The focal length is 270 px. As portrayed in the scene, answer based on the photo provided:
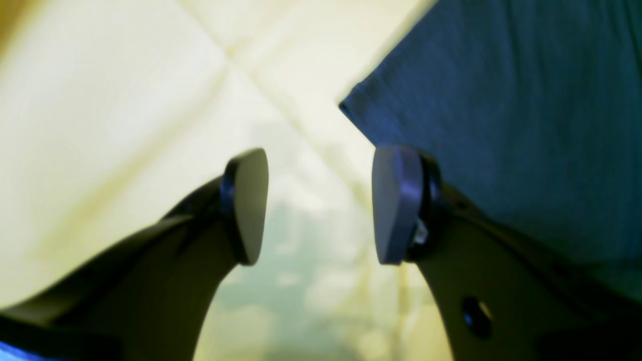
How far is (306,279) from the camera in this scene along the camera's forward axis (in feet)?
0.763

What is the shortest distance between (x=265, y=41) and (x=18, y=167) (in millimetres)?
282

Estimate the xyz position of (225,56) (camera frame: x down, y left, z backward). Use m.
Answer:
(-0.111, 0.088, -0.238)

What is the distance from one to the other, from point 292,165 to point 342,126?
54 millimetres

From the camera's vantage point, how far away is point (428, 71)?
215 mm

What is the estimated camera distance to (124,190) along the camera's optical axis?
25.6cm

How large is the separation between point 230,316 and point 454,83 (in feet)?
0.893

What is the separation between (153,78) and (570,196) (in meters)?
0.363

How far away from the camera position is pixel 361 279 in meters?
0.227

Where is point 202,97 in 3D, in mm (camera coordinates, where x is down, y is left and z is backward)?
(-77, 110, -243)

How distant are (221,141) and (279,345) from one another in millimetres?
187

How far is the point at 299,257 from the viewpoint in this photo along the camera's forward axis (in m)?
0.233

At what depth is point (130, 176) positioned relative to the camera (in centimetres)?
25.5

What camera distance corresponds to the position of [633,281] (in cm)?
20.2

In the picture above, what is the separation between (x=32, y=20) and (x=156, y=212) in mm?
238

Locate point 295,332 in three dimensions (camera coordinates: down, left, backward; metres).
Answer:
(0.129, 0.026, -0.235)

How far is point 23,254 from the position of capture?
0.882 feet

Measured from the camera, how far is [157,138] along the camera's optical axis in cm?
25.1
